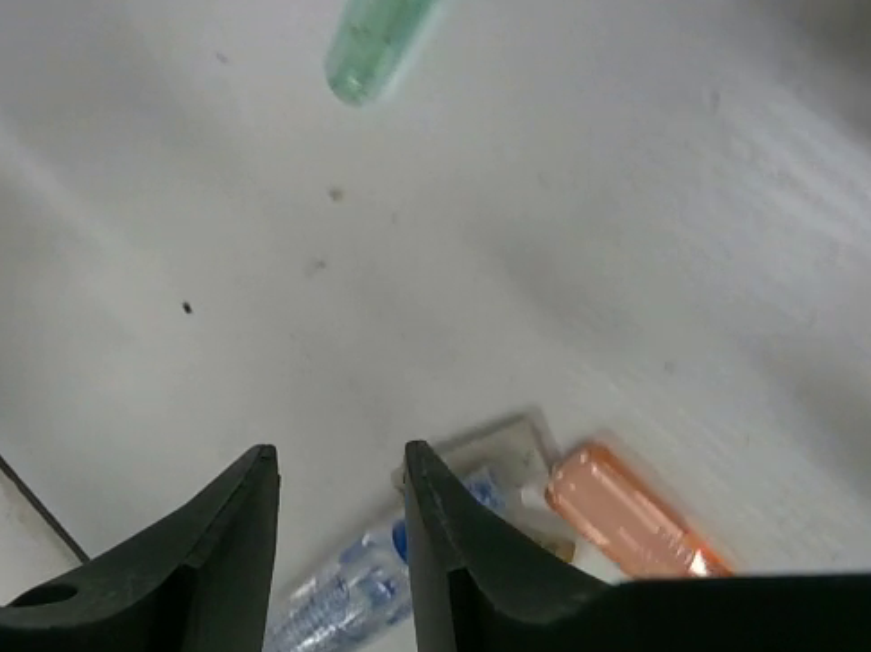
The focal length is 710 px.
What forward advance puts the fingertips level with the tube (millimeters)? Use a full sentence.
The approach depth from the fingertips to the tube is about 26 mm.
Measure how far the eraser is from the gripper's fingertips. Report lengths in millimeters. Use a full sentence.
Measured at the fingertips, my distance to the eraser is 105 mm.
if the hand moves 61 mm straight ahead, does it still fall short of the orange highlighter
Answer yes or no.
no
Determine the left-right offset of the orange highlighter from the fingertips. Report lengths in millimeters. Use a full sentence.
Measured left/right from the fingertips, the orange highlighter sits 88 mm right.
